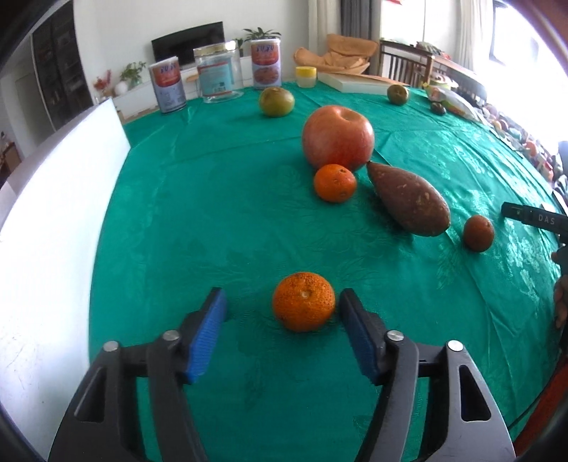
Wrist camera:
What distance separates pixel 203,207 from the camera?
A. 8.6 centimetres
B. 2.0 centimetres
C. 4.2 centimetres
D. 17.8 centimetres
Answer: D
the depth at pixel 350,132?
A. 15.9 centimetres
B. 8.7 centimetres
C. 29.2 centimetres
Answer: A
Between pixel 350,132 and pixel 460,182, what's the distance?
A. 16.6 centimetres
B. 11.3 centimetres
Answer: A
